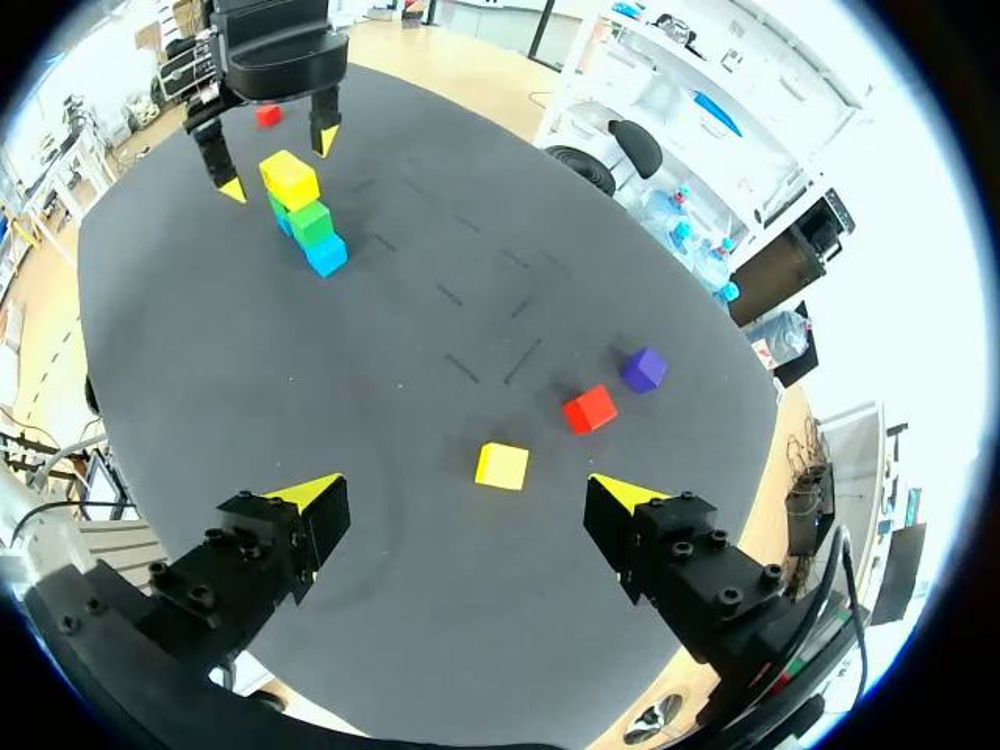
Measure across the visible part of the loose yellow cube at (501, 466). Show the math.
True span: about 3.2 cm
Endpoints: (497, 488), (506, 445)
Span in pixels = sqrt((506 - 497)^2 + (488 - 445)^2) = 44 px
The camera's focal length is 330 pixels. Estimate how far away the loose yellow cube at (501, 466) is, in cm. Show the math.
Distance from the camera = focal length * true span / span in pixels = 330 * 3.2 / 44 = 24.0 cm
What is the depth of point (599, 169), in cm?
102.7
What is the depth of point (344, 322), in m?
0.27
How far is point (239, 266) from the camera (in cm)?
27.0
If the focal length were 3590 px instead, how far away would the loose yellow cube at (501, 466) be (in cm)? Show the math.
Distance from the camera = focal length * true span / span in pixels = 3590 * 3.2 / 44 = 261.1 cm
